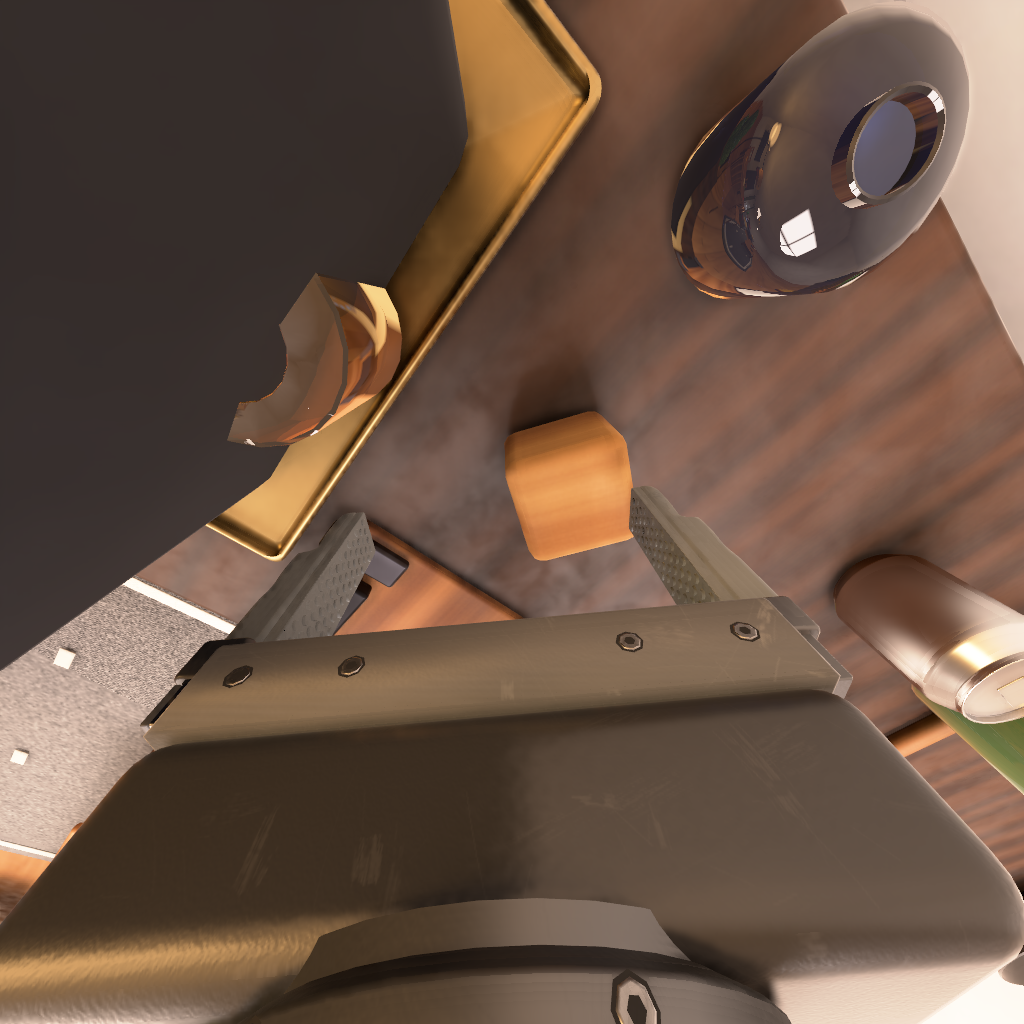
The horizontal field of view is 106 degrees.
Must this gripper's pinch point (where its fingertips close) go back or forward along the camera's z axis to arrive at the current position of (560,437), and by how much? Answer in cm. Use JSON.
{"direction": "forward", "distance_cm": 2.8}

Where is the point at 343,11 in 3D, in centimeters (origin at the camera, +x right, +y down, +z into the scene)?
(-2.8, -8.2, 6.3)

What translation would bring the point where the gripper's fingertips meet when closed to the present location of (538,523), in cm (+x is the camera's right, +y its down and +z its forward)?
(1.9, 0.2, 2.8)

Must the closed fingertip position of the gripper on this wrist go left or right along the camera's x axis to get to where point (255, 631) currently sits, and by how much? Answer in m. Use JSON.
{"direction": "left", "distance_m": 0.060}

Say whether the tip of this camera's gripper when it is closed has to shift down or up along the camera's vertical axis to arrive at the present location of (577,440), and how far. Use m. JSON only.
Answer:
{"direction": "up", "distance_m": 0.037}

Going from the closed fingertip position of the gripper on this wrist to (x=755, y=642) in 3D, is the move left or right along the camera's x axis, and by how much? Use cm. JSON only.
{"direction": "right", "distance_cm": 4.7}

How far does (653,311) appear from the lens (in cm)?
20.3

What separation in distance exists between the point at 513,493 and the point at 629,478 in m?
0.06

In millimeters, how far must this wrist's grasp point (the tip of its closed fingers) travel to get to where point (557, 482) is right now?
37

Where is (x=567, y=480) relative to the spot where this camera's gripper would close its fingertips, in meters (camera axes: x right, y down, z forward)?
(0.032, -0.018, 0.017)

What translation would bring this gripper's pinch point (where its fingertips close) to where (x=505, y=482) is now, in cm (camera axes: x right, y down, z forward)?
(0.1, -2.2, 8.2)

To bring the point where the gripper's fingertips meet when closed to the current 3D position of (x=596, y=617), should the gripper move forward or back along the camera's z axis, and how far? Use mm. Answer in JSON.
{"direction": "back", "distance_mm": 89}

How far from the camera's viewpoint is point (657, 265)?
0.19m

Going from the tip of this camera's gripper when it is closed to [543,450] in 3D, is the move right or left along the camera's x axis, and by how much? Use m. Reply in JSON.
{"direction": "right", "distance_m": 0.020}

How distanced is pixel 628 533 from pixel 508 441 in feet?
0.27

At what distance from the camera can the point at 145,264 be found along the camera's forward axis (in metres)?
0.06

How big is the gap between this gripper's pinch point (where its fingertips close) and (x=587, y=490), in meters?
0.05

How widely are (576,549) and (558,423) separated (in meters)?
0.07

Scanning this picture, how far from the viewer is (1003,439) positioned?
242 millimetres

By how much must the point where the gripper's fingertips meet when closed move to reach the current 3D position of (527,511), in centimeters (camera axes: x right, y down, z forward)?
(1.3, -0.4, 2.5)
